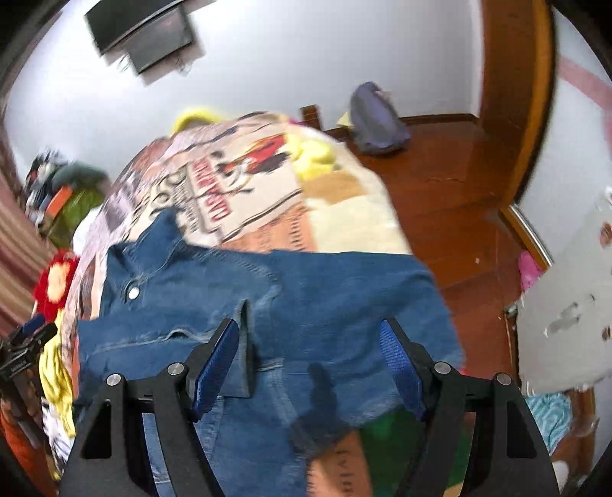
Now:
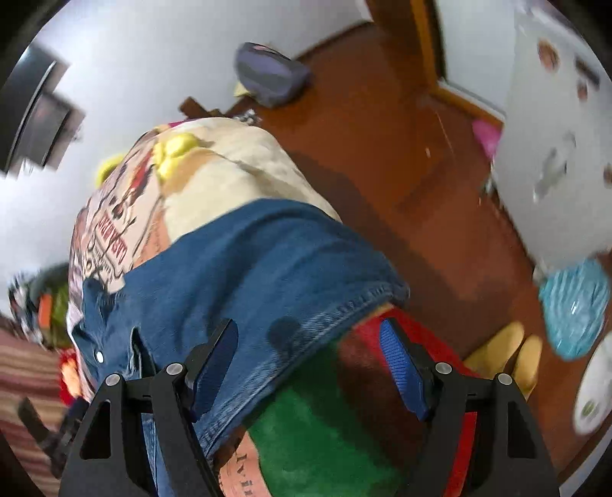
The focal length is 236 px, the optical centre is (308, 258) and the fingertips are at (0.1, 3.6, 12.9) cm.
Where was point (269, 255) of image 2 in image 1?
[416, 304]
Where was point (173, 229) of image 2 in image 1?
[321, 235]
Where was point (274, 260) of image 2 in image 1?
[420, 309]
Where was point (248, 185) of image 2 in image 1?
[402, 238]
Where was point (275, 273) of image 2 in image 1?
[423, 319]
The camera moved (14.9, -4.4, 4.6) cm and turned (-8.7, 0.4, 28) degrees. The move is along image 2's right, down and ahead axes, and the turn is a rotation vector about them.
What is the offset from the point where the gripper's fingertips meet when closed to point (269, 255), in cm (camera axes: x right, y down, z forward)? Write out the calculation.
Match in image 1: (416, 304)
Lens distortion: too large to triangulate
Depth ≈ 17.4 cm
Right of the camera = (x − centre x) × depth / focal length = (269 − 308) × 17.4 / 236 = -2.9 cm
Down from the camera = (y − centre y) × depth / focal length = (255 − 258) × 17.4 / 236 = -0.2 cm
From the fingertips = (right, down, depth) − fingertips = (-2.9, -0.2, 17.4) − (0.1, 3.6, 12.9) = (-3.0, -3.8, 4.5) cm
Would closing now pinch that exact spot? no
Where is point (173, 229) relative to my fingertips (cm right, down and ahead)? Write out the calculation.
Match in image 1: (321, 235)
Lens distortion: too large to triangulate
Depth ≈ 25.1 cm
Right of the camera ≈ -16.5 cm
Down from the camera ≈ -3.5 cm
From the fingertips = (right, down, depth) − fingertips = (-16.5, -3.5, 25.1) − (0.1, 3.6, 12.9) = (-16.6, -7.1, 12.2) cm
Would closing now pinch that exact spot? no
